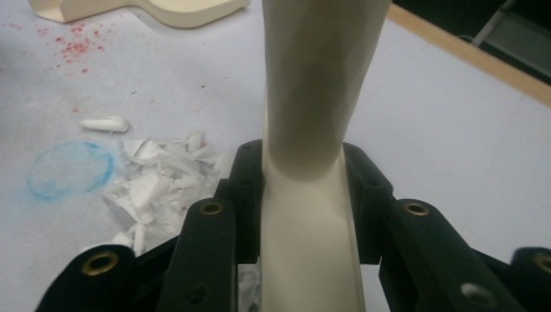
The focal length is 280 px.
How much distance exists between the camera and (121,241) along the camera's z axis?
160mm

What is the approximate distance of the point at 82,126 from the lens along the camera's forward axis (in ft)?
0.660

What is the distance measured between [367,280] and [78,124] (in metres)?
0.223

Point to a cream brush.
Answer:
[312, 122]

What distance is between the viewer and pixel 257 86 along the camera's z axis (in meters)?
0.256

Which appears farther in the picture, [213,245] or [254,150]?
[254,150]

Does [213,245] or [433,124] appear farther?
[433,124]

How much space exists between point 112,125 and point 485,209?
0.287 meters

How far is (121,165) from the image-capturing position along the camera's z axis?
0.188m

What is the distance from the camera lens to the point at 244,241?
79 millimetres

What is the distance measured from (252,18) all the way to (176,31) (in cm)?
8.8

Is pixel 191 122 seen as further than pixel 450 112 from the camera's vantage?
No

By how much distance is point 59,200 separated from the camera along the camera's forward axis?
16.8 centimetres

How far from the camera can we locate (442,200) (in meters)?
0.215

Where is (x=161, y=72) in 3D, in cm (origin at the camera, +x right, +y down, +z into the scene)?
(-9.9, -7.3, 24.6)

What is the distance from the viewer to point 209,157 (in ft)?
0.661

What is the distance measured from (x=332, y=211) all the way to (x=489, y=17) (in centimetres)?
168.9

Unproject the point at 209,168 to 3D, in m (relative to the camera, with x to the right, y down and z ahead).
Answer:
(-0.045, 0.009, 0.197)
